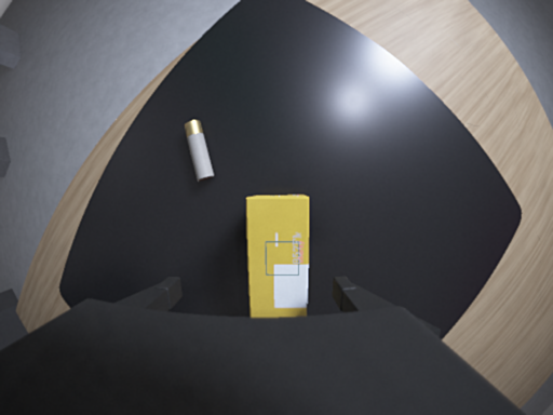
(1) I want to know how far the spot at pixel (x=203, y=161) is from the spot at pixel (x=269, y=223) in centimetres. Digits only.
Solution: 8.2
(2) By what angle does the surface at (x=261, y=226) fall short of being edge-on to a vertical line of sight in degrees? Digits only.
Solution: 90
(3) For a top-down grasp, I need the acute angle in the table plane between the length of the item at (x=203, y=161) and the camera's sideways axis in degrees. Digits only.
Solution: 74
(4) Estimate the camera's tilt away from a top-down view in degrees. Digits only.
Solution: 5
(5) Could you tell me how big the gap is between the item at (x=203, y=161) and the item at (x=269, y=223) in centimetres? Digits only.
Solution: 4.0
